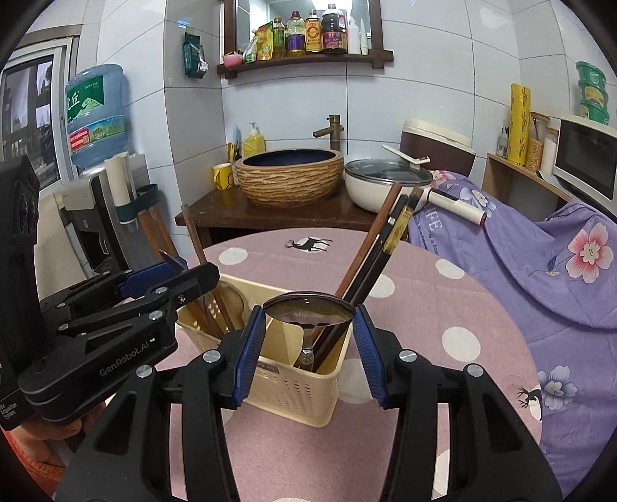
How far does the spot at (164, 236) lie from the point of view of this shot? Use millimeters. 169
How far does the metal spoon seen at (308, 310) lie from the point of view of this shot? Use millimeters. 114
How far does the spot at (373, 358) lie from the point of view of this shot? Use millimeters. 81
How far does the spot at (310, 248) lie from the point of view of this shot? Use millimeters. 551
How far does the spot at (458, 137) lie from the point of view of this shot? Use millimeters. 687
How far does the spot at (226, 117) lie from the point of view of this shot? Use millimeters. 991
